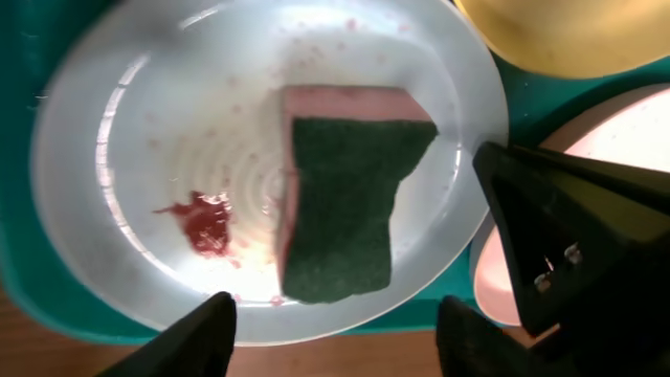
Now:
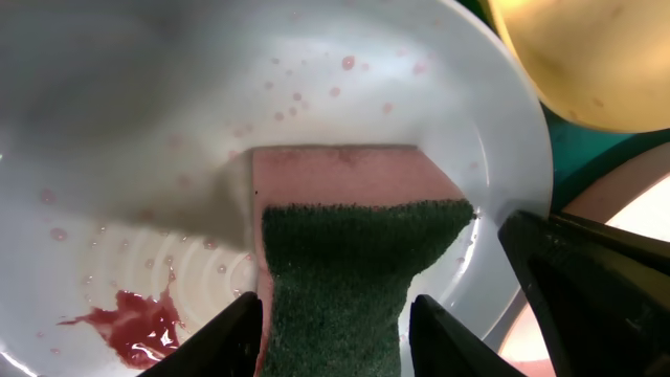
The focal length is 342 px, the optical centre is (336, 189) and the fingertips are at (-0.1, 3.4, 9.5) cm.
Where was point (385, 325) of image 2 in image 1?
[378, 220]
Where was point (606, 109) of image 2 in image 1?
[556, 60]
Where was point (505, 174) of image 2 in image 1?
[474, 112]
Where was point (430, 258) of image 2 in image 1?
[408, 164]
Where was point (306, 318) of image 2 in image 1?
[318, 204]
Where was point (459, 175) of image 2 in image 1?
[439, 113]
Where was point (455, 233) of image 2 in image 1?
[425, 144]
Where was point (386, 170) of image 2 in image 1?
[377, 101]
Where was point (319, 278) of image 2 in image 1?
[328, 170]
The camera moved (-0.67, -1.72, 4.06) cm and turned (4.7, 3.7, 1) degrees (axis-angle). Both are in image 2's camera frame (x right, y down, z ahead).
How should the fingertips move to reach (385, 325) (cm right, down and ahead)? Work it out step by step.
In image 1: (378, 220)
Lens distortion: small
Without the rotation = (378, 220) rotated by (-4.7, -3.7, -1) degrees = (357, 248)
Parallax in y = 248 - 325 = -77 px
Pixels from centre = 248 - 189 = 59 px
Depth = (focal length * move down - pixels from centre * move ahead) / parallax = (342 * (-1.72) - 59 * 4.06) / (-77) = (-588.24 - 239.54) / (-77) = -827.78 / (-77) = 10.8 cm
Right of the camera = (x - centre x) * depth / focal length = (385 - 336) * 10.8 / 342 = 1.5 cm
Down from the camera = (y - centre y) * depth / focal length = (325 - 189) * 10.8 / 342 = 4.3 cm
From the fingertips = (right, down, depth) - fingertips = (1.5, 4.3, 10.8) - (-0.1, 3.4, 9.5) = (1.6, 0.9, 1.3) cm
Between the fingers? maybe
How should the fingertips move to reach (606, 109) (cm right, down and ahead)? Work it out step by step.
In image 1: (556, 60)
Lens distortion: small
Without the rotation = (556, 60) rotated by (-4.7, -3.7, -1) degrees = (519, 92)
Parallax in x = 519 - 606 = -87 px
Pixels from centre = 519 - 336 = 183 px
Depth = (focal length * move right - pixels from centre * move ahead) / parallax = (342 * (-0.67) - 183 * 4.06) / (-87) = (-229.14 - 742.98) / (-87) = -972.12 / (-87) = 11.2 cm
Right of the camera ≈ 9.0 cm
Down from the camera ≈ -2.7 cm
From the fingertips = (right, down, depth) - fingertips = (9.0, -2.7, 11.2) - (-0.1, 3.4, 9.5) = (9.1, -6.1, 1.7) cm
Between the fingers? no
